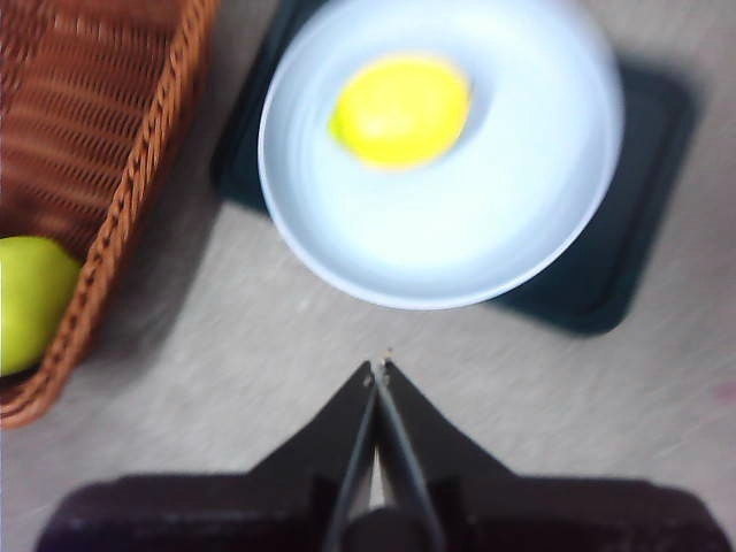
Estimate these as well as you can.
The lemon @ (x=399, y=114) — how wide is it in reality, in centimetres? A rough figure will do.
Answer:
The real-world width of the lemon @ (x=399, y=114) is close to 7 centimetres.
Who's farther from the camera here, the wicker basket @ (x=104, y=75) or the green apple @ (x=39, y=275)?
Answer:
Of the wicker basket @ (x=104, y=75) and the green apple @ (x=39, y=275), the camera is farther from the wicker basket.
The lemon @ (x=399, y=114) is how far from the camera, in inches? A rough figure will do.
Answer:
The lemon @ (x=399, y=114) appears at a camera distance of 10 inches.
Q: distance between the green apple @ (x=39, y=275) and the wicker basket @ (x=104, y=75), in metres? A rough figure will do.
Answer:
Going straight from the green apple @ (x=39, y=275) to the wicker basket @ (x=104, y=75) covers 0.15 metres.
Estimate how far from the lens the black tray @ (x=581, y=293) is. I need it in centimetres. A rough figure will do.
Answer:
From where the picture was taken, the black tray @ (x=581, y=293) is about 28 centimetres away.
